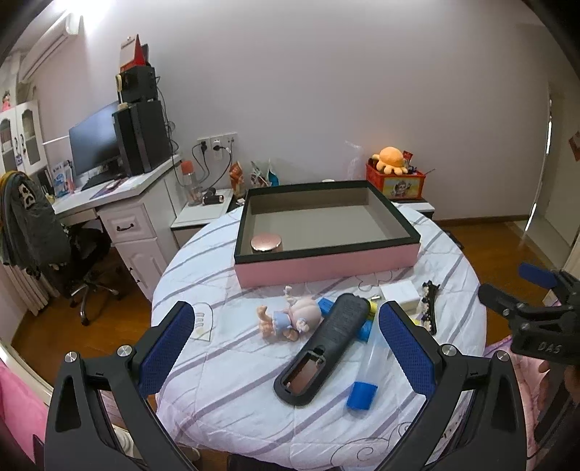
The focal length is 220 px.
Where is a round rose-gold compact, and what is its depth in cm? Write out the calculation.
Pixel: (264, 242)
Opposite edges: (250, 243), (281, 241)
Size in pixels = sqrt((281 - 250)**2 + (243 - 241)**2) = 31 px
Real size ~ 4.5 cm
Distance from the camera = focal length * real size / size in pixels = 220 * 4.5 / 31 = 31.9 cm
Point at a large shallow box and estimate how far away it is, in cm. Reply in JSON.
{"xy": [337, 229], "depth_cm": 42.7}
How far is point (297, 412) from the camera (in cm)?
17.2
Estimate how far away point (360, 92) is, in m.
1.05
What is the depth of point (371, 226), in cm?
42.4
